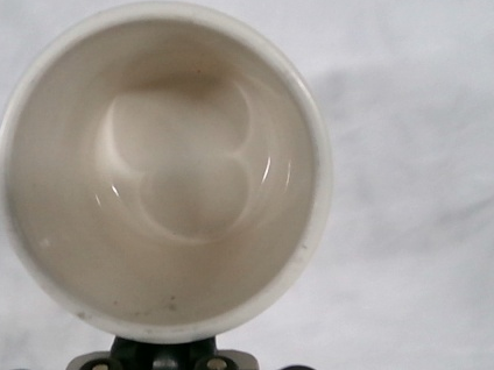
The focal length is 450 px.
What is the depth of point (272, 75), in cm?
14.2
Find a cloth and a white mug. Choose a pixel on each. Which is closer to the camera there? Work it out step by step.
Cloth: pixel (414, 1), depth ≈ 29.1 cm
White mug: pixel (163, 150), depth ≈ 19.5 cm
Comparison: 19.5 < 29.1
Closer to the camera: white mug
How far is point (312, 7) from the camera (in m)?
0.295
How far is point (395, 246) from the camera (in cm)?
30.4
